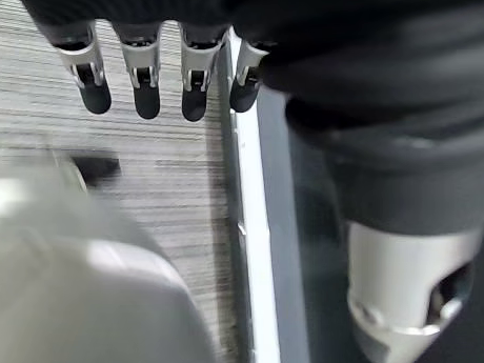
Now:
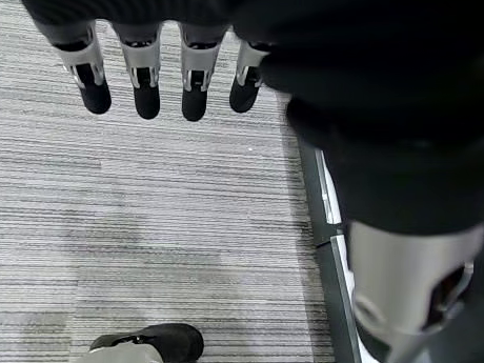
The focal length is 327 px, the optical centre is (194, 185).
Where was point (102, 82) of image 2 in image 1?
on the gripper
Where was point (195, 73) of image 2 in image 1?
on the gripper
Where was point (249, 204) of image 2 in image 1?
hidden
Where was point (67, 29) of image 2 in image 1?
on the gripper
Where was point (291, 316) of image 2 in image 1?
hidden
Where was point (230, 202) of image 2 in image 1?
out of view
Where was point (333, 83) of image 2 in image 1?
on the gripper
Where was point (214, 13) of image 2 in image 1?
on the gripper
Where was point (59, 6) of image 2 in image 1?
on the gripper
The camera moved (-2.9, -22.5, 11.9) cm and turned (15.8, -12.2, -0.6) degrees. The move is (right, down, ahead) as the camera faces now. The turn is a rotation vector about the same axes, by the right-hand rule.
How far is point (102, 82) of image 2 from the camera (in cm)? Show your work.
In image 1: it moves with the camera, so can't triangulate
Estimated depth ~ 15.8 cm
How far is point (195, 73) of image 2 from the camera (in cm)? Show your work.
In image 1: it moves with the camera, so can't triangulate
Estimated depth ~ 14.6 cm
